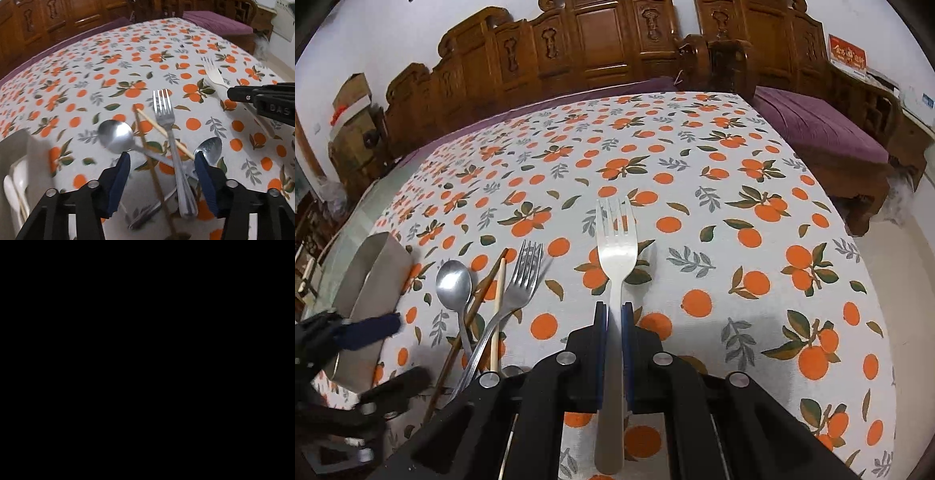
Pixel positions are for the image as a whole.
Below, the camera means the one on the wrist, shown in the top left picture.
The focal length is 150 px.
Q1. Relative to the camera, is the pale chopstick at (163,131) nearer than the orange-print tablecloth at (84,87)? Return a boolean.
A1. true

Q2. From the camera, how far is the spot at (222,42)?
A2. 14.5 in, roughly.

Q3. Determine whether the spot at (226,99) or the round spoon at (117,135) is closer to the camera.
A3. The round spoon at (117,135).

Q4. Say how far the pale chopstick at (163,131) is from the spot at (105,103).
A4. They're about 4.4 in apart.

Q5. Where along the depth axis is the spot at (144,199), counting from the camera?
A5. It's roughly 5.9 in from the lens.

Q6. Camera-to-spot at (172,74) range?
A6. The camera is 11.0 in from the spot at (172,74).

Q7. What distance separates the spot at (230,69) from the camera?
A7. Close to 10.9 in.

Q8. In this picture, how far from the camera is the spot at (105,103)?
A8. Around 9.8 in.

